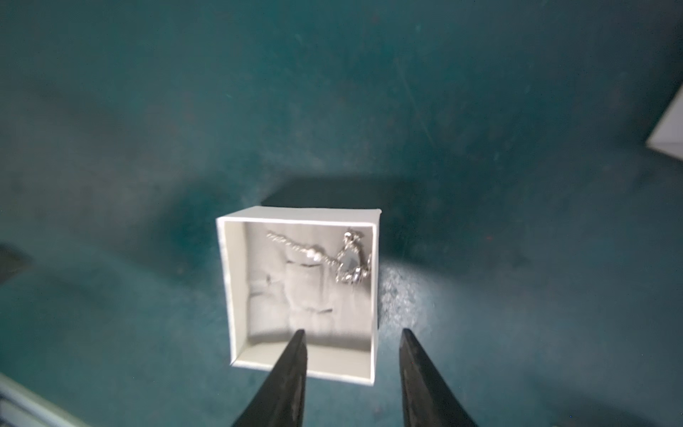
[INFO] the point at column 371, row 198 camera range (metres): 0.130
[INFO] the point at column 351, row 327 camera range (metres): 0.135
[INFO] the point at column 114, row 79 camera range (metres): 0.148
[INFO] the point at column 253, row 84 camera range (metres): 0.132
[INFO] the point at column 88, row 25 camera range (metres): 0.146
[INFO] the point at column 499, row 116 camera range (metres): 0.113
